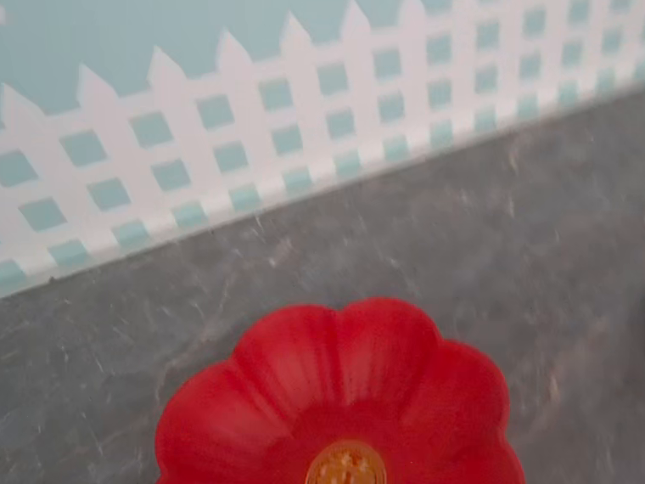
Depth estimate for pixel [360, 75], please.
61.2 centimetres

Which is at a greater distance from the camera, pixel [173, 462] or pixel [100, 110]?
pixel [100, 110]

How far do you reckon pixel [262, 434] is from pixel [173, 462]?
6.8 centimetres

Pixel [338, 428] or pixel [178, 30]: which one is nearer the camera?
pixel [338, 428]

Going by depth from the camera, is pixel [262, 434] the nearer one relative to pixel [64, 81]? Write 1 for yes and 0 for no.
1

